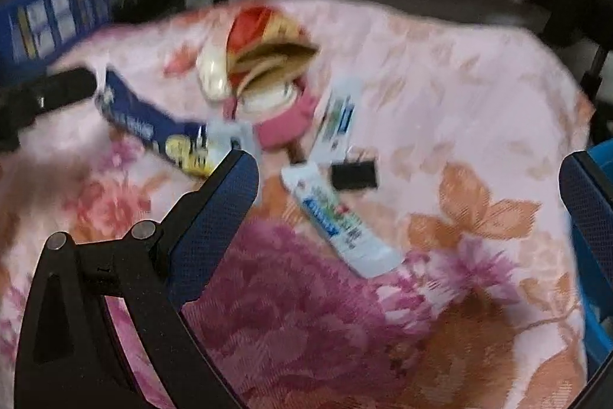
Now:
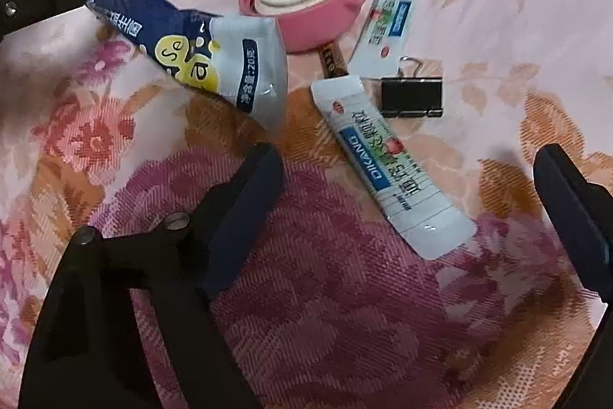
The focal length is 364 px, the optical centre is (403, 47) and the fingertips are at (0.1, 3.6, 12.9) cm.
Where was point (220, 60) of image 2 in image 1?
[214, 154]
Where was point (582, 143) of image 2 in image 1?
[489, 194]
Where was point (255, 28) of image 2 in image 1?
[238, 130]
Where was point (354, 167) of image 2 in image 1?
[314, 224]
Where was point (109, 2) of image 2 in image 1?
[124, 112]
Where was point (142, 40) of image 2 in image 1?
[155, 138]
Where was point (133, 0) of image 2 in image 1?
[143, 112]
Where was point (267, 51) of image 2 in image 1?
[248, 146]
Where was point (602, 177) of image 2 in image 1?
[508, 218]
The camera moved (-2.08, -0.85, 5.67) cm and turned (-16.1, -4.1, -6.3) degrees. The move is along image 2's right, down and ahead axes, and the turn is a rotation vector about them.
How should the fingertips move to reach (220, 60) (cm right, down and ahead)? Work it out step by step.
In image 1: (214, 154)
Lens distortion: too large to triangulate
Depth by eye ~ 12.1 cm
Right of the camera ~ -6.7 cm
Down from the camera ~ 0.5 cm
From the fingertips = (right, down, depth) - fingertips = (-6.7, 0.5, 12.1) - (0.1, 3.6, 12.9) = (-6.8, -3.1, -0.8) cm
Between the fingers? no
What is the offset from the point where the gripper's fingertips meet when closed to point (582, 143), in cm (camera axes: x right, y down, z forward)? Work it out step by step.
In image 1: (489, 194)
Lens distortion: too large to triangulate
Depth by eye ~ 13.4 cm
Right of the camera ~ 7.4 cm
Down from the camera ~ 4.0 cm
From the fingertips = (right, down, depth) - fingertips = (7.4, 4.0, 13.4) - (0.1, 3.6, 12.9) = (7.3, 0.4, 0.5) cm
Between the fingers? no
